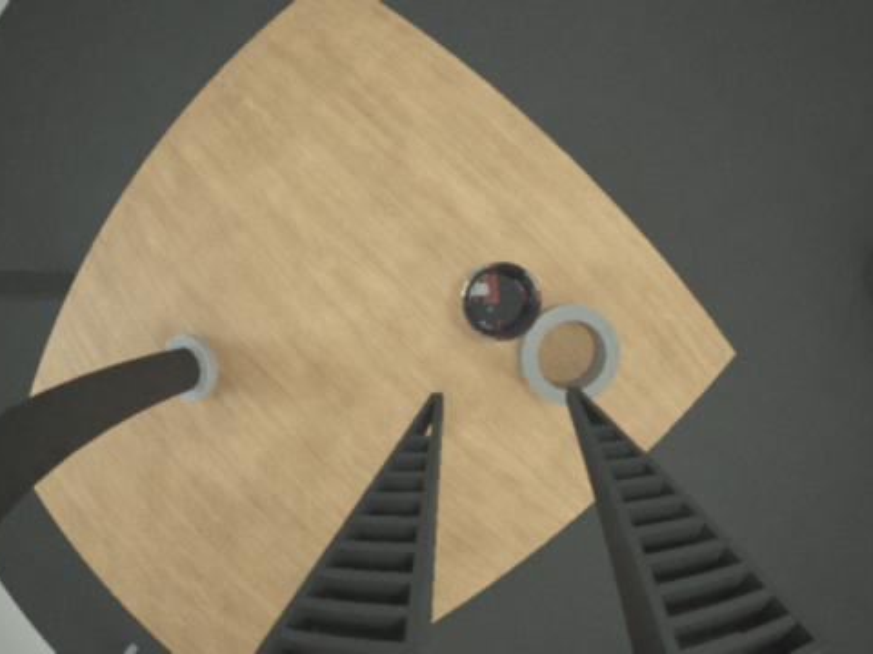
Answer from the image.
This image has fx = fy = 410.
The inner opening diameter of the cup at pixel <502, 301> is 7.2 centimeters.
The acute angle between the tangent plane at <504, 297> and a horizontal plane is 0°.
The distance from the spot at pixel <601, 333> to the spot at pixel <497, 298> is 12.1 centimeters.
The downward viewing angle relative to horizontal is 84°.
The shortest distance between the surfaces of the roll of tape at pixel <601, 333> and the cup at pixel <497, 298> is 0.9 centimeters.
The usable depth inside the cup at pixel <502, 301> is 8.4 centimeters.
